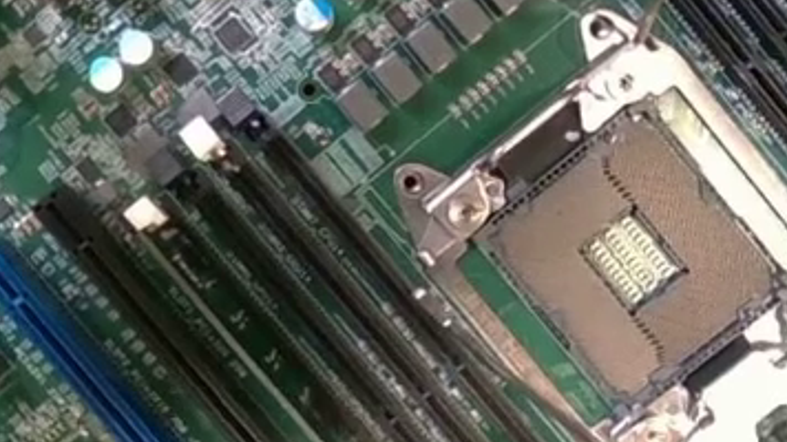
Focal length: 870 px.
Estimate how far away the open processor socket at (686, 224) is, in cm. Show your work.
Actual span ≈ 6.4 cm
Edges: (557, 332), (768, 158)
Span in the image = sqrt((768 - 557)^2 + (332 - 158)^2) = 273 px
Distance from the camera = focal length * actual span / span in the image = 870 * 6.4 / 273 = 20.4 cm
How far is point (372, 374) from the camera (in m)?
0.209
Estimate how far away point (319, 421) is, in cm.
21.1
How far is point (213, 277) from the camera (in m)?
0.207
